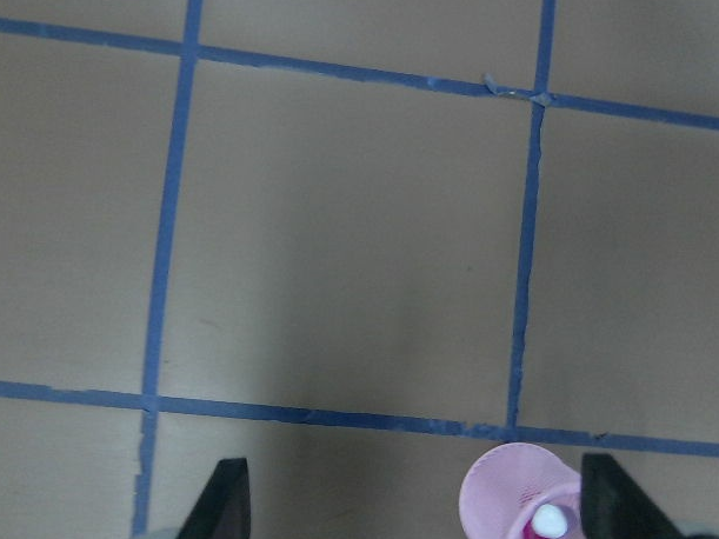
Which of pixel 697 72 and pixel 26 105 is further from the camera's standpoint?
pixel 697 72

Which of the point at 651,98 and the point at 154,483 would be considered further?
the point at 651,98

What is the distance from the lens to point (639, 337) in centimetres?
38.1

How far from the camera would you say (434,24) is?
0.386 metres

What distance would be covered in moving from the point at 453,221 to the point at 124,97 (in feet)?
0.785

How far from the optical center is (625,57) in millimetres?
392

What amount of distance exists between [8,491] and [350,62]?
363mm

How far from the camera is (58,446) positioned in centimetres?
35.6

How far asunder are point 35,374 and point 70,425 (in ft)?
0.130

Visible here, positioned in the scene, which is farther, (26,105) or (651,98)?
(651,98)

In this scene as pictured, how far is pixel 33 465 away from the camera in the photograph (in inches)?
13.98

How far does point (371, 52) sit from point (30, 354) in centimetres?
30.6

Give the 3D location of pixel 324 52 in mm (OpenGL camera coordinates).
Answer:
(-24, 151, -380)

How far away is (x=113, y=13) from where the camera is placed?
0.374 metres

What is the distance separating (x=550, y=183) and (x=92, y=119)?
0.317 m

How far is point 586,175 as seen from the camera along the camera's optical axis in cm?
38.6

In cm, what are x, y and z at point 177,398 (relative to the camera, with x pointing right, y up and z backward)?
(-12.0, -8.5, -36.2)

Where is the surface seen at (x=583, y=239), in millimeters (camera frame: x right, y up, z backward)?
(158, 21, -383)

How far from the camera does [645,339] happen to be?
1.252 feet

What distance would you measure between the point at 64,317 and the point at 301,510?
202 mm

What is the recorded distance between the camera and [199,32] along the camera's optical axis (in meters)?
0.376
